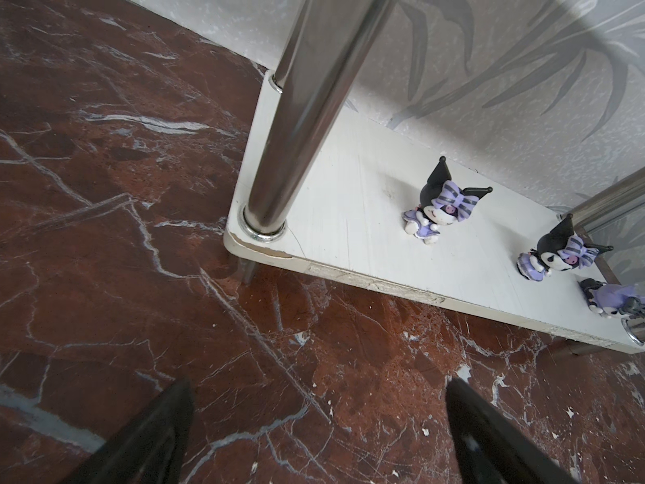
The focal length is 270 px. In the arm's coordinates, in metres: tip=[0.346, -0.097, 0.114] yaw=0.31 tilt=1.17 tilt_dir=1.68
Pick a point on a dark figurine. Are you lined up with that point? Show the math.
Dark figurine: at (448, 204)
Spot straight below the gripper: (246, 429)
Error right in the picture ≈ 0.103 m
Error up in the picture ≈ 0.125 m
Picture right, in the arm's axes = (cos(yaw), sin(yaw)) = (cos(0.31), sin(0.31)) = (0.952, 0.305)
Picture up, in the arm's axes = (-sin(yaw), cos(yaw)) = (-0.305, 0.952)
Move = error right · picture right + error up · picture up = 0.103 · (0.952, 0.305) + 0.125 · (-0.305, 0.952) = (0.060, 0.150) m
New position = tip + move = (0.346, -0.097) + (0.060, 0.150) = (0.406, 0.053) m
Distance to move = √(0.060² + 0.150²) = 0.162 m
Lined up (within 0.02 m)? 0.162 ≥ 0.02, so no
